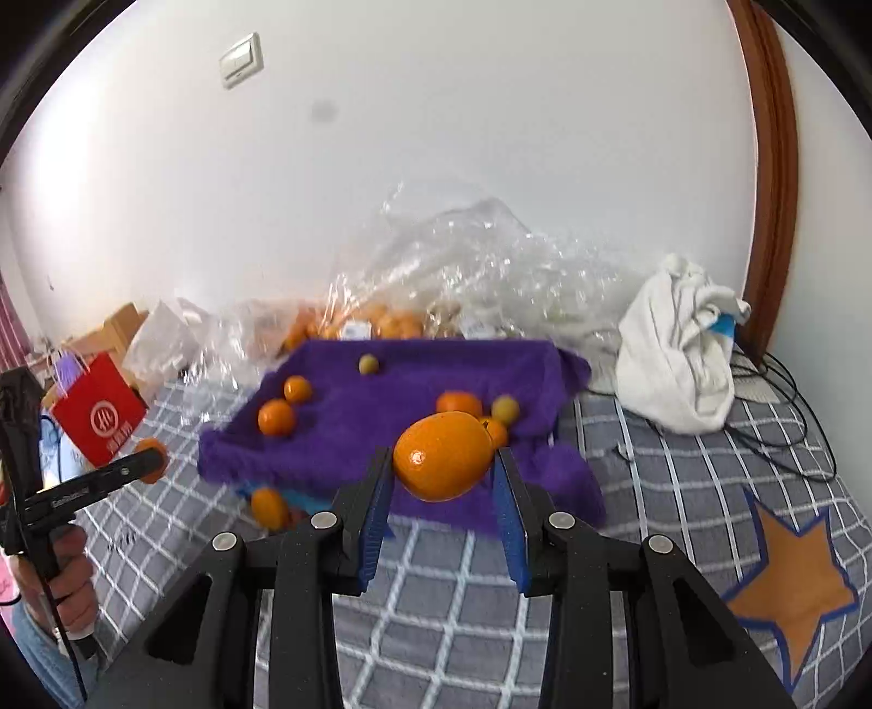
Say someone nudges the white cloth at (673, 377) straight toward the middle of the picture. Would it slide right or left?
A) left B) right
Answer:
A
Suppose a lens blur is added that grows stronger with distance from the camera. Which of the yellow-green fruit at (504, 409) or the orange at (443, 454) would be more blurred?
A) the yellow-green fruit B) the orange
Answer:
A
Suppose a robot drags the white cloth at (673, 377) a little to the right. Relative to the image, is that toward the centre or away from the centre?
A) toward the centre B) away from the centre
Answer:
B
